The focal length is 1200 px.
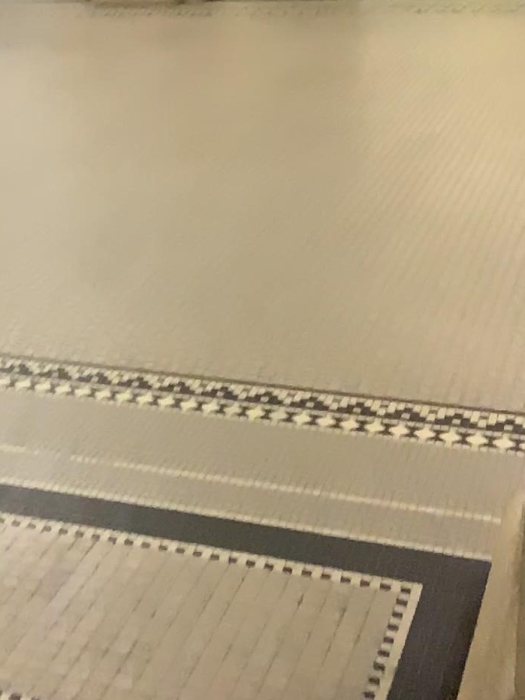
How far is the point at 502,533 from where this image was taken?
2507mm

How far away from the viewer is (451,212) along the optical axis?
450cm

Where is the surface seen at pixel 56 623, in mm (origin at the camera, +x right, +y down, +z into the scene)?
(-406, 541, 2355)

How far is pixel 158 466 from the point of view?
9.59 ft

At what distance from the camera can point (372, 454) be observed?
293 centimetres

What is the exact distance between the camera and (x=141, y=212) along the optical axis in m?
4.67

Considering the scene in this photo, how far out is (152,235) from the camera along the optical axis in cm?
445

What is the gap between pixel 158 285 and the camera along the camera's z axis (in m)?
3.99

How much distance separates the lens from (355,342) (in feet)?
11.6

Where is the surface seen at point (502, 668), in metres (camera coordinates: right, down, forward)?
(0.35, 0.47, 1.83)

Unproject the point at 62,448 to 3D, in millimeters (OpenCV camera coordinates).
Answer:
(-505, 251, 3011)

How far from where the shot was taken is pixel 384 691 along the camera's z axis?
2.16 meters
